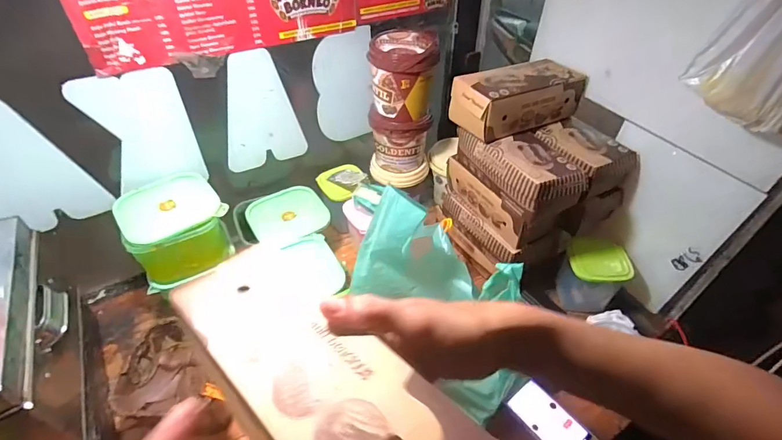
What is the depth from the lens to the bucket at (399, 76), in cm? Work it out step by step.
Edges: (403, 29), (403, 123)
Actual size parallel to the image plane ≈ 18.0 cm
Size in pixels = 123 − 29 = 94 px
Focal length ≈ 390 px
Distance = focal length × actual size ÷ size in pixels = 390 × 18.0 ÷ 94 = 74.7 cm
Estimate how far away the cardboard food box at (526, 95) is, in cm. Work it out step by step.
Edges: (448, 110), (588, 81)
Actual size parallel to the image plane ≈ 23.7 cm
Size in pixels = √((588 − 448)² + (110 − 81)²) = 143 px
Distance = focal length × actual size ÷ size in pixels = 390 × 23.7 ÷ 143 = 64.6 cm
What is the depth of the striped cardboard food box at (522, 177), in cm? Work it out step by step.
Edges: (459, 129), (567, 207)
Actual size parallel to the image plane ≈ 21.8 cm
Size in pixels = √((567 − 459)² + (207 − 129)²) = 133 px
Distance = focal length × actual size ÷ size in pixels = 390 × 21.8 ÷ 133 = 63.9 cm
